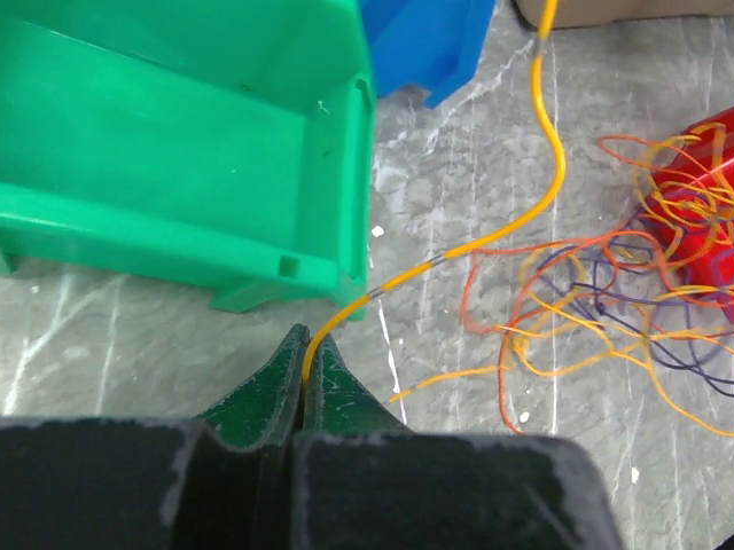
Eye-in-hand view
the green bin at pixel 130,136 sideways correction (cm)	8.5 to the left
finger-to-blue bin at pixel 427,33 gap (cm)	16.0
fingertip plane to the green bin at pixel 130,136 (cm)	10.4
